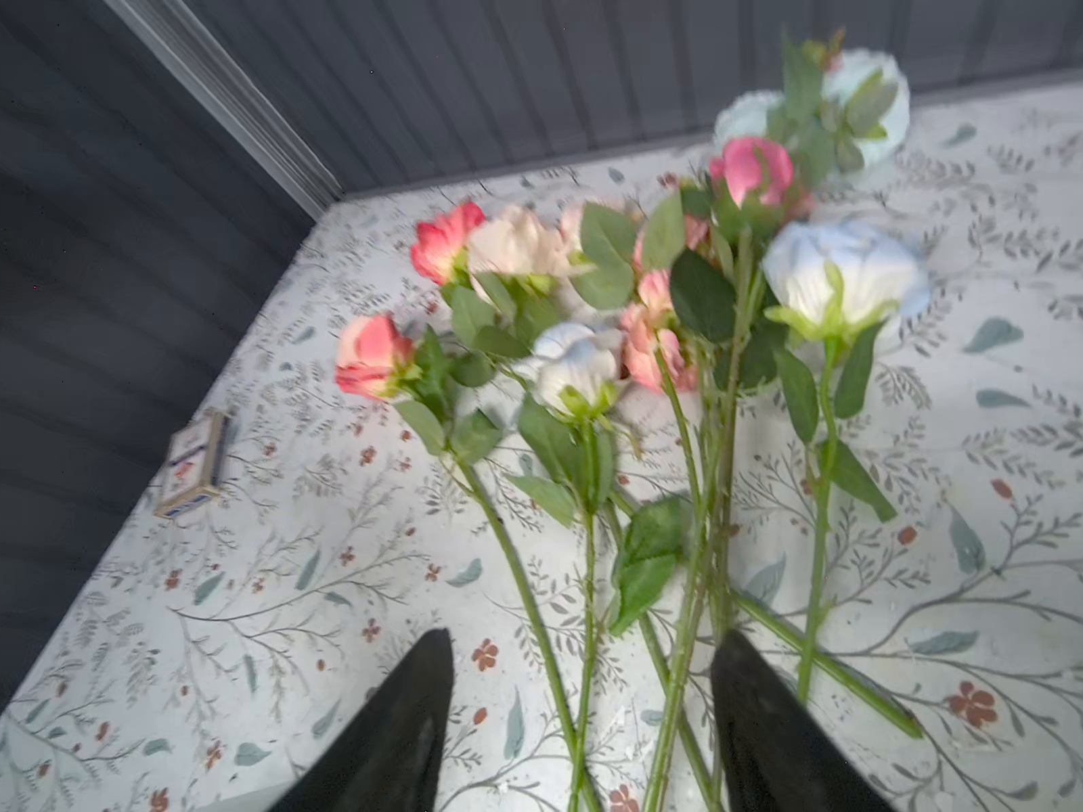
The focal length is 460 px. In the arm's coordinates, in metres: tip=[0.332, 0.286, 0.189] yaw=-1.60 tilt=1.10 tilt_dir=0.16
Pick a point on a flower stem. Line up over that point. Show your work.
Flower stem: at (830, 345)
Where the gripper would land: (700, 698)
Offset right in the picture ≈ 0.101 m
Offset up in the picture ≈ 0.150 m
Picture right, in the arm's axes = (cos(yaw), sin(yaw)) = (cos(-1.60), sin(-1.60)) = (-0.029, -1.000)
Picture up, in the arm's axes = (-sin(yaw), cos(yaw)) = (1.000, -0.029)
Move = offset right × picture right + offset up × picture up = 0.101 × (-0.029, -1.000) + 0.150 × (1.000, -0.029) = (0.147, -0.105) m
New position = tip + move = (0.332, 0.286) + (0.147, -0.105) = (0.479, 0.181) m
Distance to move = √(0.147² + (-0.105)²) = 0.181 m
Lined up before moving (within 0.02 m)? 0.181 ≥ 0.02, so no
